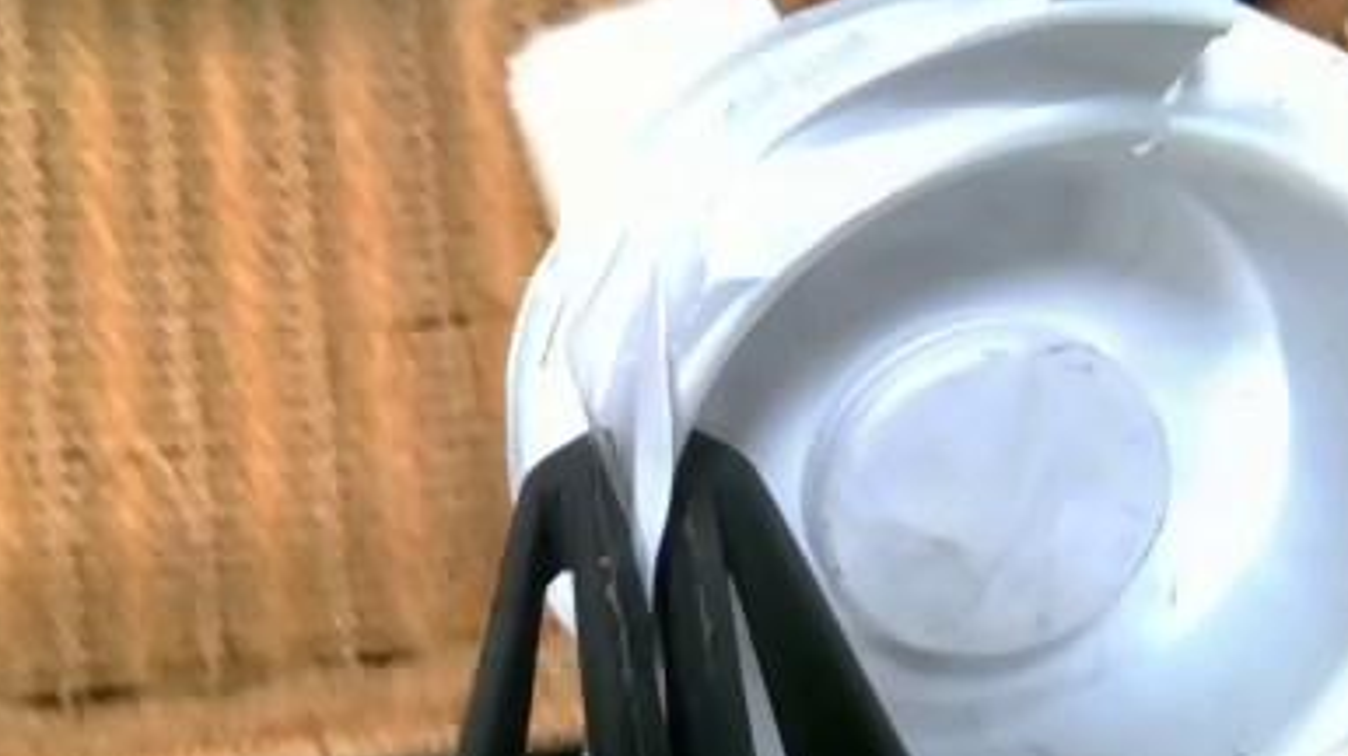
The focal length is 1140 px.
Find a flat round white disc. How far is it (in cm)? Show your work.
Position in the image: (1087, 498)
Endpoints: (810, 490), (1164, 490)
Size in pixels = 1164 - 810 = 354 px
Real size ≈ 4.4 cm
Depth = focal length * real size / size in pixels = 1140 * 4.4 / 354 = 14.2 cm
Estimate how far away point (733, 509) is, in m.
0.107
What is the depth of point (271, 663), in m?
0.253
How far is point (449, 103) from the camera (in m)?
0.259
